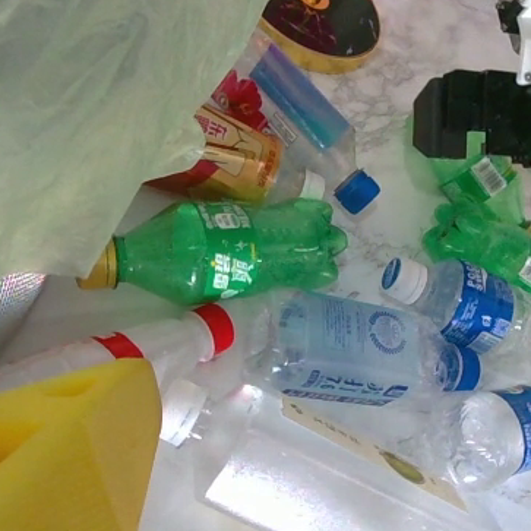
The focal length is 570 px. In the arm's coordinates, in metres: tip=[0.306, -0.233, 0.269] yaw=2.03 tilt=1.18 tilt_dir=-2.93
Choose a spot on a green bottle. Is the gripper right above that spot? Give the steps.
Green bottle: pixel (226, 249)
Where the gripper would land: (92, 520)
Error right in the picture: about 0.029 m
Error up in the picture: about 0.134 m
Picture right, in the arm's axes = (cos(yaw), sin(yaw)) = (cos(2.03), sin(2.03)) = (-0.443, 0.896)
Picture up, in the arm's axes = (-sin(yaw), cos(yaw)) = (-0.896, -0.443)
Move = error right * picture right + error up * picture up = 0.029 * (-0.443, 0.896) + 0.134 * (-0.896, -0.443) = (-0.133, -0.033) m
Goal = tip + move = (0.306, -0.233) + (-0.133, -0.033) = (0.173, -0.266) m
Length of the move = sqrt((-0.133)^2 + (-0.033)^2) = 0.137 m
Lined up (within 0.02 m)? 0.137 >= 0.02, so no
